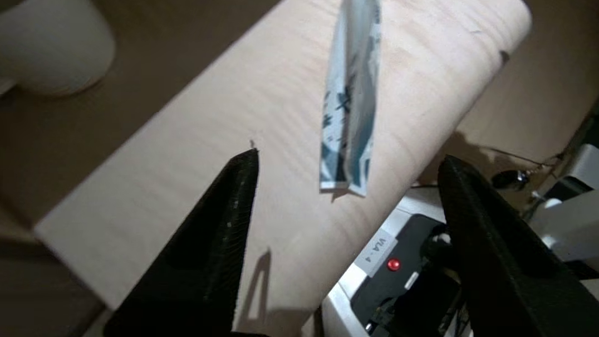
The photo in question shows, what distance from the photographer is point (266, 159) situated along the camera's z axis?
1.001ft

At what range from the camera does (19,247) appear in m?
0.27

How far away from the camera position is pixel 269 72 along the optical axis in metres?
0.33

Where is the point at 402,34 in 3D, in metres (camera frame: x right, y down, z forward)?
(0.098, -0.128, 0.344)

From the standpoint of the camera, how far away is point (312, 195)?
296 mm

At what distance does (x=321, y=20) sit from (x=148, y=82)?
0.551ft

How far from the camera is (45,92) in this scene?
31.6 centimetres

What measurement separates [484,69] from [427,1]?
0.09 metres

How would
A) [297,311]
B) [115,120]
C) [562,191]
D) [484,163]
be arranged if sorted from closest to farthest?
[297,311] → [115,120] → [562,191] → [484,163]

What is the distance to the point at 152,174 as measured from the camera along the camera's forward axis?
300 millimetres

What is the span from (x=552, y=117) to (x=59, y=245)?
4.371 feet

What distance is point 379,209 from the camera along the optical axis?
0.30m

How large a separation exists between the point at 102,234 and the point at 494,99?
122.0cm

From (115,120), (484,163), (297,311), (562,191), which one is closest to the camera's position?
(297,311)

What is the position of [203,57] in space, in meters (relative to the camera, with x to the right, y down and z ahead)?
(-0.087, -0.100, 0.334)

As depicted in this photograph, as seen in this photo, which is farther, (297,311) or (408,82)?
(408,82)

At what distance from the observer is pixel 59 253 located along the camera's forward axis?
0.28 m

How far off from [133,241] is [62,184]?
76mm

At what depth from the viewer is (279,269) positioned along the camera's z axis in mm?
279

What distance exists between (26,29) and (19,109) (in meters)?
0.09

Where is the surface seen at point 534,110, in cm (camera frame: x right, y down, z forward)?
(76.8, -19.0, 114.4)

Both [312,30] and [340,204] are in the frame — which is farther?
[312,30]

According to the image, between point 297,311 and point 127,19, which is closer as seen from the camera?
point 297,311
